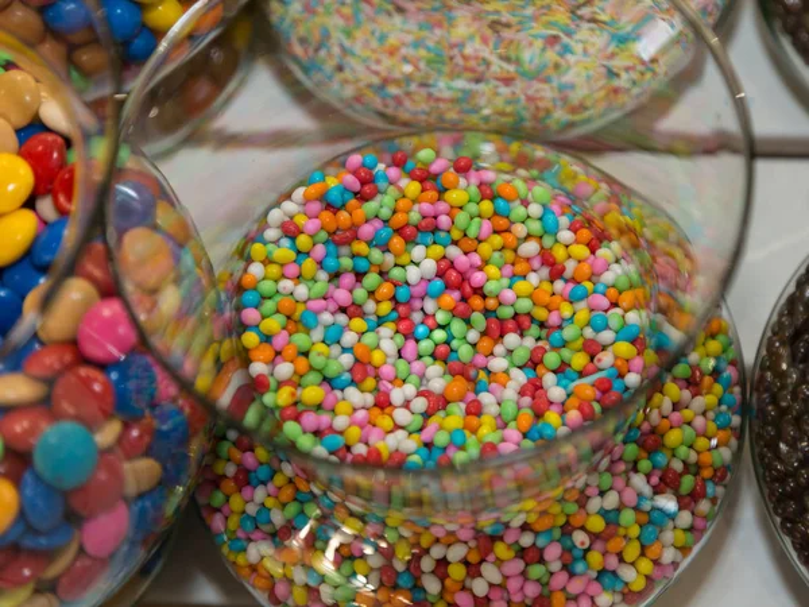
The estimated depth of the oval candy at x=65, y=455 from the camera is 30.2 cm.
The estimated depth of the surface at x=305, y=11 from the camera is 35.6 cm.
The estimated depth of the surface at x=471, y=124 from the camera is 38.3 cm.
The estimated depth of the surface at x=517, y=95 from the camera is 37.4 cm.
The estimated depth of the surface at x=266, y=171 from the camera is 37.8 cm.
